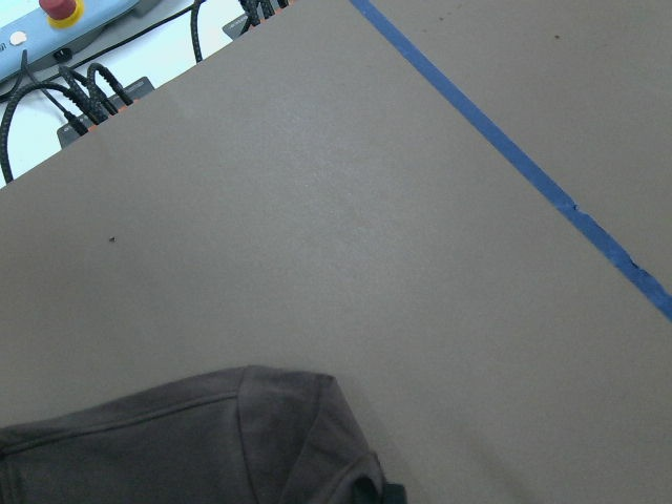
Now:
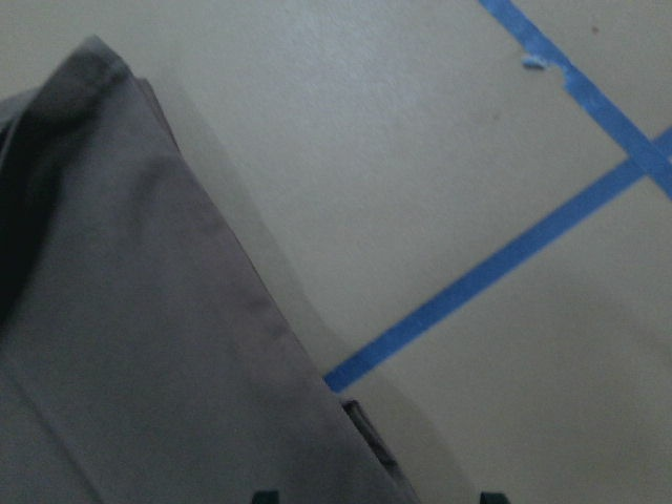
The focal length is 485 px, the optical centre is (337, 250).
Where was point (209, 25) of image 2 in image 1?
[399, 322]
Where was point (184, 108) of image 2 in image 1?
[379, 415]
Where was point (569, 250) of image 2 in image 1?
out of view
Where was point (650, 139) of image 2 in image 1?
out of view
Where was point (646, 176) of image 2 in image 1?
out of view
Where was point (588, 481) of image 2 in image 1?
out of view
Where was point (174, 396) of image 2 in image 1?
out of view
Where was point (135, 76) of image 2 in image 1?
[319, 369]
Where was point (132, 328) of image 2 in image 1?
out of view
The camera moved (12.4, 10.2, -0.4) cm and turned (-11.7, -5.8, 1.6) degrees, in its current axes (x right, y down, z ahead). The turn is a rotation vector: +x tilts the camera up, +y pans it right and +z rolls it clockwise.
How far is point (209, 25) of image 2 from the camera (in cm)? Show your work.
Match in image 1: (399, 322)
Lens distortion: small
Without the rotation = (399, 322) rotated by (11.7, 5.8, -1.6) degrees = (450, 220)
Parallax in x = 450 - 209 = 241 px
Pixels from centre = 450 - 337 = 113 px
Depth = (focal length * move right - pixels from centre * move ahead) / parallax = (485 * 12.4 - 113 * (-0.4)) / 241 = (6014 - (-45.2)) / 241 = 6059.2 / 241 = 25.1 cm
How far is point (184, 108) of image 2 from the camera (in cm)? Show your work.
Match in image 1: (379, 415)
Lens distortion: small
Without the rotation = (379, 415) rotated by (11.7, 5.8, -1.6) degrees = (429, 310)
Parallax in x = 429 - 184 = 245 px
Pixels from centre = 429 - 337 = 92 px
Depth = (focal length * move right - pixels from centre * move ahead) / parallax = (485 * 12.4 - 92 * (-0.4)) / 245 = (6014 - (-36.8)) / 245 = 6050.8 / 245 = 24.7 cm
